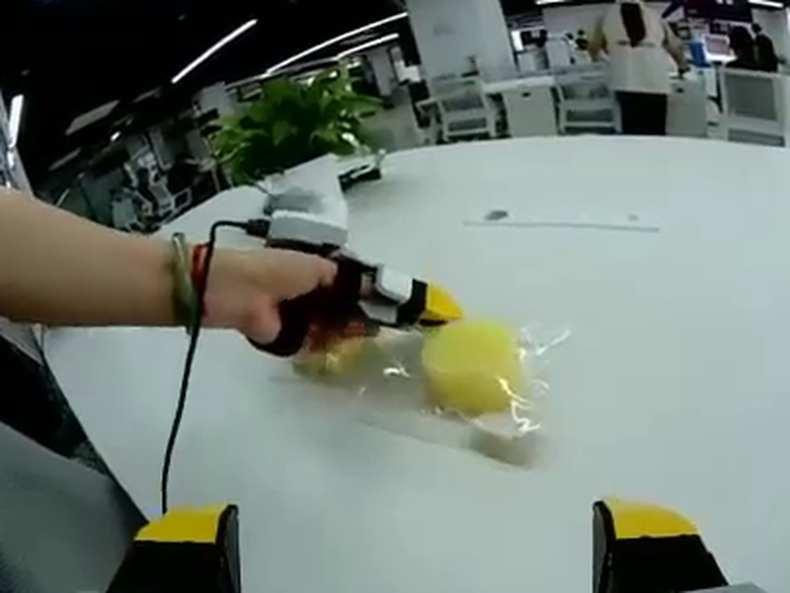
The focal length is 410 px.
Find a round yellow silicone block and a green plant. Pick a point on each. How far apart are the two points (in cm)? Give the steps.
Round yellow silicone block: pixel (472, 359), depth ≈ 30.9 cm
Green plant: pixel (298, 120), depth ≈ 72.9 cm
Difference in the image plane ≈ 51.9 cm
Depth difference = 72.9 − 30.9 = 42.0 cm
Straight-line distance = √(difference in the image plane² + depth difference²) = √(51.9² + 42.0²) = 66.8 cm
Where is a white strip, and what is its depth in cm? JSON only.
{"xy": [249, 22], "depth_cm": 412.5}
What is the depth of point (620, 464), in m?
0.238
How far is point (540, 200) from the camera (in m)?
0.635
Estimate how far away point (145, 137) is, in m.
4.681
